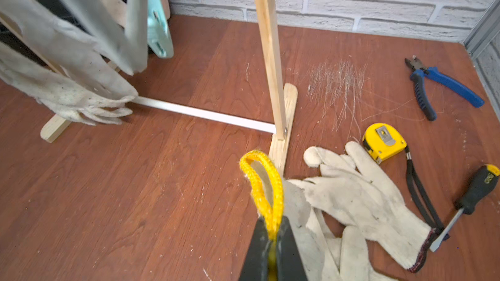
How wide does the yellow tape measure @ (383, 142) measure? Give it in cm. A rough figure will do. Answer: 6cm
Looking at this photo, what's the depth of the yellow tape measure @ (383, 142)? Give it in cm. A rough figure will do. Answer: 34cm
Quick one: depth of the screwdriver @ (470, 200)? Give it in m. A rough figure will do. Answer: 0.30m
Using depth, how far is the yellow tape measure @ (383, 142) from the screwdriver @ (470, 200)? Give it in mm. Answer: 131mm
